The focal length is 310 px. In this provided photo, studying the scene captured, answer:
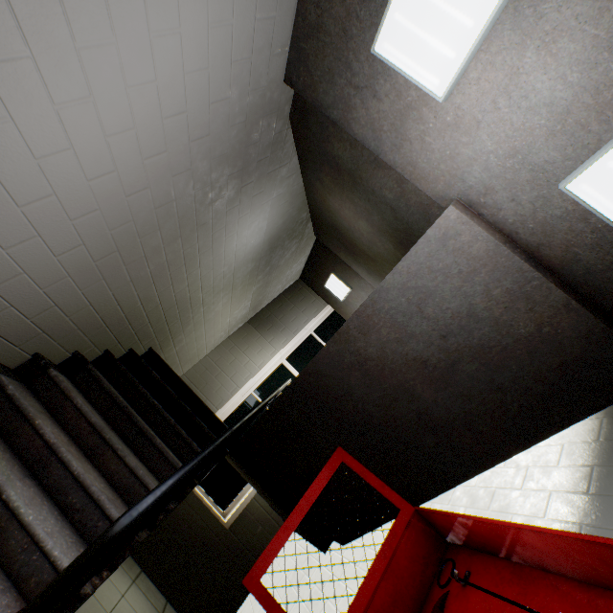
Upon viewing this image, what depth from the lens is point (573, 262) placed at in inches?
68.6

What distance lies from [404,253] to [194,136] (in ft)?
6.97

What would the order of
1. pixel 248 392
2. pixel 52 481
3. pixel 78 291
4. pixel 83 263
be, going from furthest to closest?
pixel 248 392, pixel 78 291, pixel 83 263, pixel 52 481

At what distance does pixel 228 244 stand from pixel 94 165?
1.73m

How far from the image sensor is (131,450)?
2.36 meters

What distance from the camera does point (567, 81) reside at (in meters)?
1.35

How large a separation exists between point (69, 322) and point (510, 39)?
3.14 m

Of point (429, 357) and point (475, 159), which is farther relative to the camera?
point (429, 357)

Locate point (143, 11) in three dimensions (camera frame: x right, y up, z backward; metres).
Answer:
(-0.70, 1.26, -1.32)

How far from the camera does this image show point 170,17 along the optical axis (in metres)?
1.41

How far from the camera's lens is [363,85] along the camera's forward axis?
1.90 m

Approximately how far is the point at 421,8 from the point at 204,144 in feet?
4.69

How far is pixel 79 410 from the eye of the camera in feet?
7.09

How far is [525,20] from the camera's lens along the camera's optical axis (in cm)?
132

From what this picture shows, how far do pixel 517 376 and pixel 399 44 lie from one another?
6.83 feet

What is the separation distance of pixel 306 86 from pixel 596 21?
5.04ft

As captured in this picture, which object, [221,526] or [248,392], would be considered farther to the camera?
[248,392]

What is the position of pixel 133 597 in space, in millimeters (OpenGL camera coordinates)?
(-1888, -3175, -3348)

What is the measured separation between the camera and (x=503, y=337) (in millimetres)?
1977

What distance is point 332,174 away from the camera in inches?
113

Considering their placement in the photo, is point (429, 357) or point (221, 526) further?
point (221, 526)

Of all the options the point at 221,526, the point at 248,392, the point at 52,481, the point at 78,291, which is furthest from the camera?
the point at 248,392

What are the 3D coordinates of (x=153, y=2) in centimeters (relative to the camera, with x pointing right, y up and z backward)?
(-66, 131, -132)
